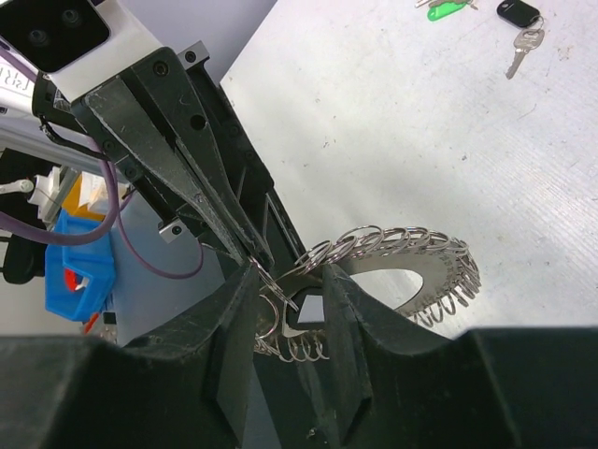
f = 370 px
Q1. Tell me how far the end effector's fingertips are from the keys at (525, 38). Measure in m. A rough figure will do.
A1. About 0.39 m straight-line.

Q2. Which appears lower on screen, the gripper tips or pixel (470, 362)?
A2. Pixel (470, 362) is lower in the camera image.

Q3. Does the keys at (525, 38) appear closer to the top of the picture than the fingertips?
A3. Yes.

